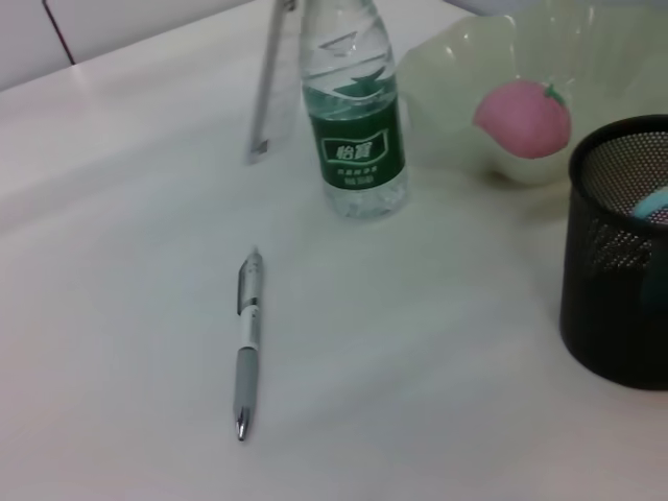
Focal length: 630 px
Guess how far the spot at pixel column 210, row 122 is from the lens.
Approximately 0.598 meters.
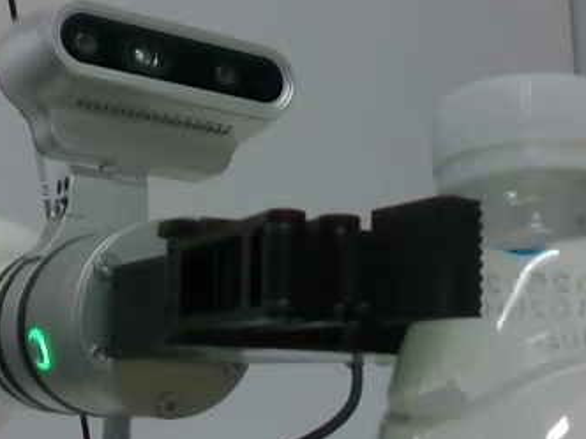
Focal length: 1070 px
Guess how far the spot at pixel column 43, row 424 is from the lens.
Approximately 0.746 meters.
